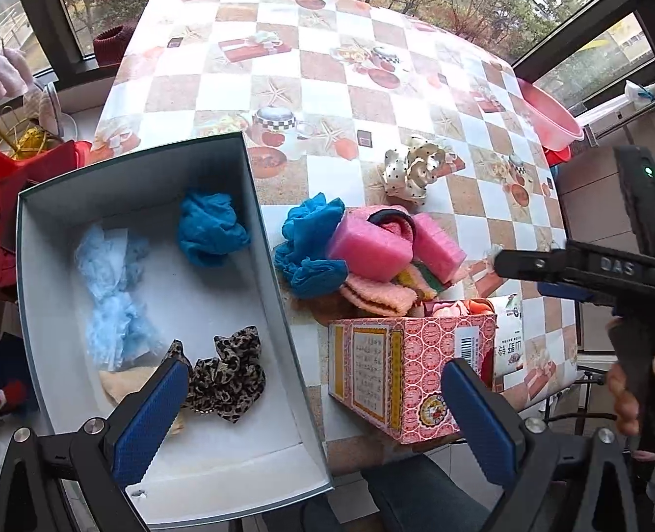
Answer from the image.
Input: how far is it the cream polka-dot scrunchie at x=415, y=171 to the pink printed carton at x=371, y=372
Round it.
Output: Best guess: 24 cm.
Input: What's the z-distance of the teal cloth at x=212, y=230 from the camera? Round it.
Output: Estimated at 22 cm.
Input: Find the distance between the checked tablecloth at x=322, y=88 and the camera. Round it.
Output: Its depth is about 35 cm.
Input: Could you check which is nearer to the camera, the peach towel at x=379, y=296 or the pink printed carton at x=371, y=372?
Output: The pink printed carton is nearer the lens.
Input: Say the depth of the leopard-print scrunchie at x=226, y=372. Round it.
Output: 22 cm.
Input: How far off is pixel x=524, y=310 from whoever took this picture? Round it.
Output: It's roughly 40 cm from the lens.
